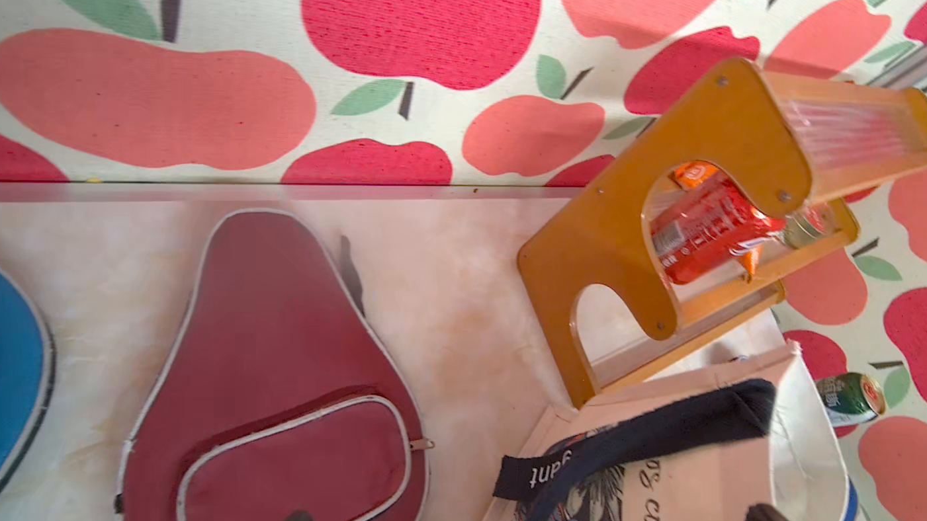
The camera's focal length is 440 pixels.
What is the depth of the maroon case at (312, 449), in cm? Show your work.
Real size ≈ 19.9 cm
Edge pixels: (157, 387), (424, 494)
Size in the image = √((424 - 157)² + (494 - 387)²) = 288 px
Distance from the camera = focal length · real size / size in the image = 440 · 19.9 / 288 = 30.4 cm
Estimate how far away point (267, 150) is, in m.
0.40
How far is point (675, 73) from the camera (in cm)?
51.5
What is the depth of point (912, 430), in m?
0.70
